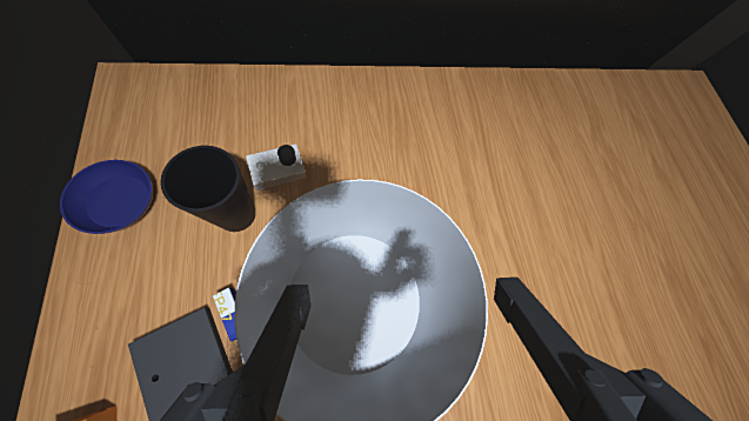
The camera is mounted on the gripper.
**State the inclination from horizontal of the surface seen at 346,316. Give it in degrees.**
0°

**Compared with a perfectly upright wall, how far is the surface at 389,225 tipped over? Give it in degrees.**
12°

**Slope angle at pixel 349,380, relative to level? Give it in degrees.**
70°

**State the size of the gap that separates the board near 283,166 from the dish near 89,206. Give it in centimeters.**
10.7 centimeters

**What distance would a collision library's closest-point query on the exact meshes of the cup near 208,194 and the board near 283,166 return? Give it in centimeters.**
1.3 centimeters

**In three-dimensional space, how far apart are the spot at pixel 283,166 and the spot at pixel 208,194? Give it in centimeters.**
9.2 centimeters

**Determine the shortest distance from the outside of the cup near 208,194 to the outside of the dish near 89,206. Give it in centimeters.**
6.3 centimeters

